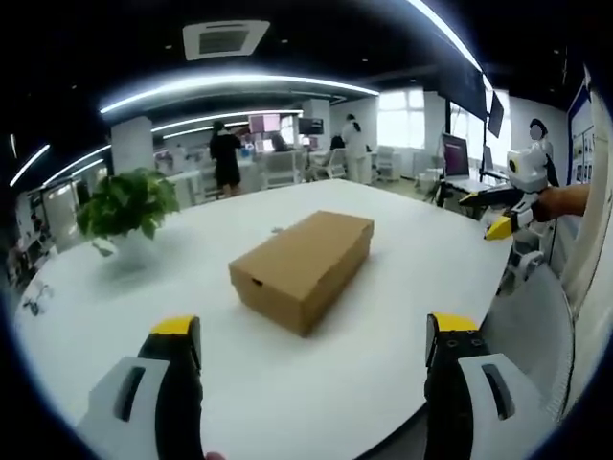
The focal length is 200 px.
Operator: Length of the straight line joining the surface at (262, 183) and the surface at (394, 229), in inches?
Robot: 104.1 in.
Operator: What's the straight distance from the surface at (380, 147) over to the smooth white bench at (335, 383), in inches?
Robot: 203.8 in.
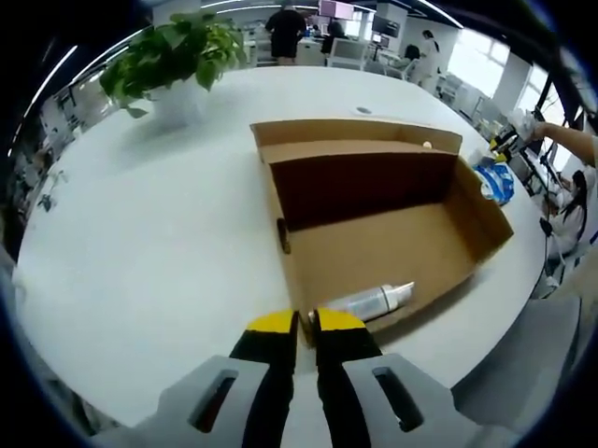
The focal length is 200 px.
Operator: Length of the straight line joining the surface at (267, 303) and the shoe box at (375, 233), in inches?
Robot: 6.0 in.
Operator: What's the straight distance from the surface at (461, 255) over to the surface at (188, 193), in inches?
Robot: 16.7 in.
